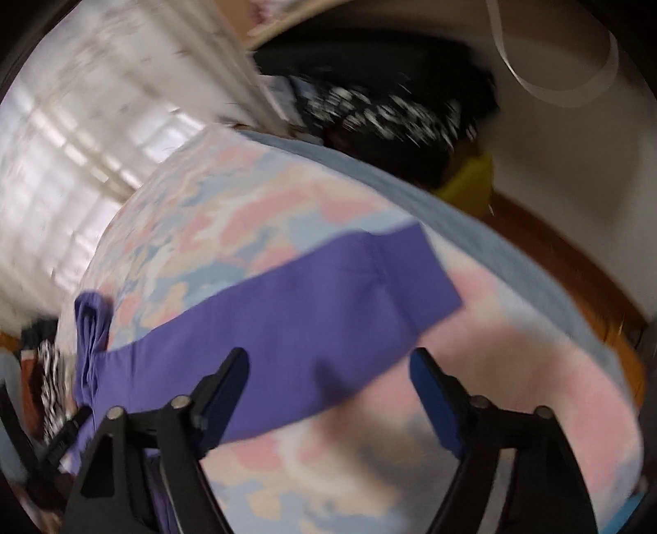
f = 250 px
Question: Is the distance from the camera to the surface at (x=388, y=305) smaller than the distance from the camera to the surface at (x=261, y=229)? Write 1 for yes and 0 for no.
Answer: 1

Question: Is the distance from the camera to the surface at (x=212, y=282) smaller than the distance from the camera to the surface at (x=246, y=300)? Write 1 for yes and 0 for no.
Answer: 0

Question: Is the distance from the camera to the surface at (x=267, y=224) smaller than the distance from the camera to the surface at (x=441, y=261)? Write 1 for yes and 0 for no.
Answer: 0

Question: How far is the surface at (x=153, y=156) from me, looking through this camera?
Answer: 90.1 cm

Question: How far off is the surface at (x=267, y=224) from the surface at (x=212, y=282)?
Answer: 9.3 cm

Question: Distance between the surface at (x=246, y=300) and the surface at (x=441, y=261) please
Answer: 17.0 cm

